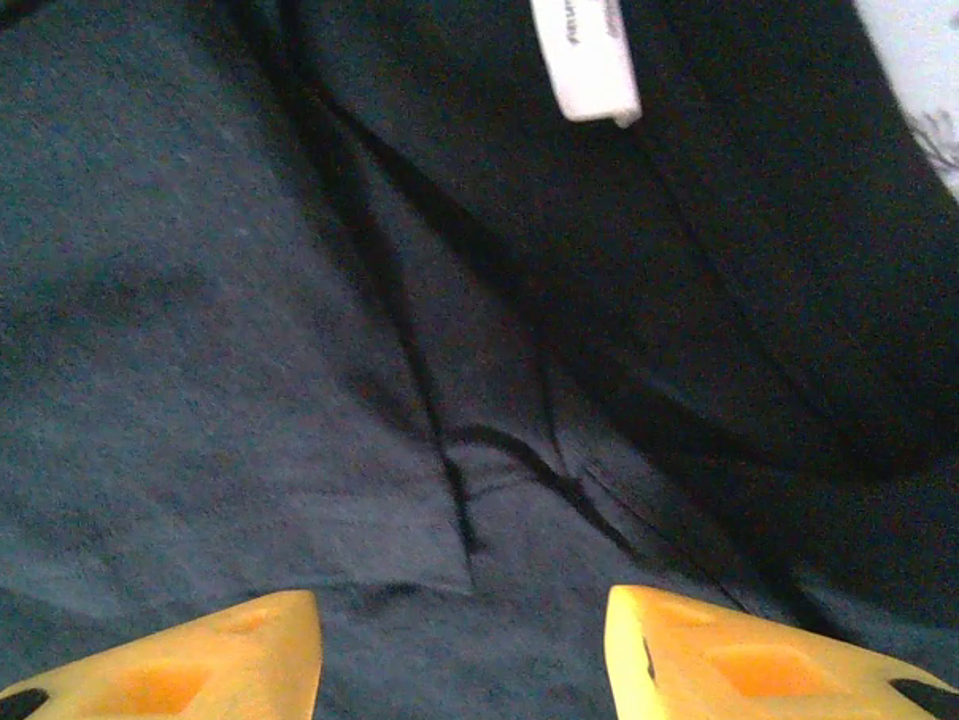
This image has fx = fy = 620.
Measure the gap from the fingertips to the black cloth seen at (311, 313). Roughly is fine.
Answer: 59 millimetres.
The gripper needs to line up with the white tag seen at (583, 40); what side-to-side move does that take? Roughly is fine.
Answer: 16 millimetres right.
How far must the end effector move forward until its tips are level with the white tag seen at (583, 40)? Roughly is fine.
Answer: 23 millimetres.
